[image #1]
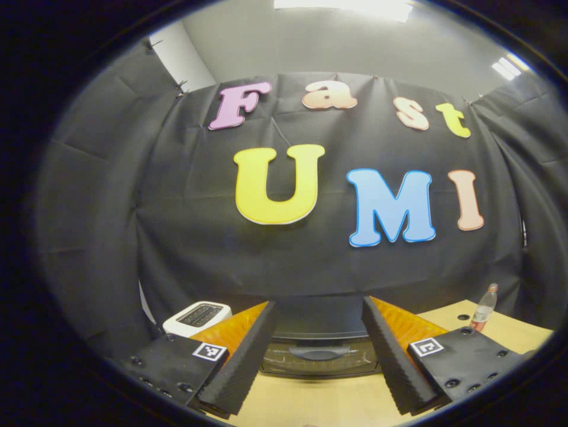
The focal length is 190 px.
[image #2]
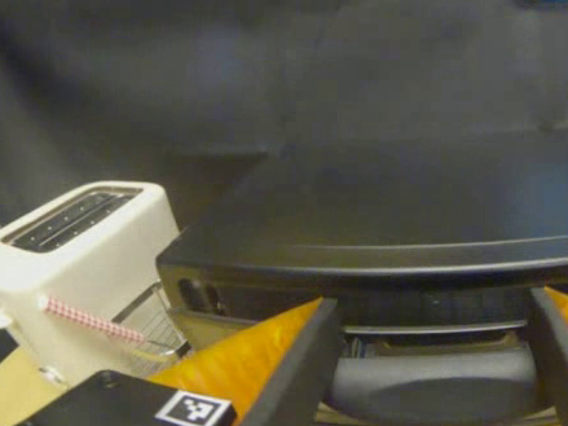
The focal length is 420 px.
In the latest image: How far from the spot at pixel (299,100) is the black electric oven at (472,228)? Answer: It's about 13.2 inches.
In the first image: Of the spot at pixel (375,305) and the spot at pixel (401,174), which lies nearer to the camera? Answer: Pretty sure it's the spot at pixel (375,305).
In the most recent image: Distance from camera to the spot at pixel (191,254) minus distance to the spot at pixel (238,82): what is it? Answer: Approximately -10.8 inches.
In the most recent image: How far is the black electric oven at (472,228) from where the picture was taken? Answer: The depth is 7.4 inches.
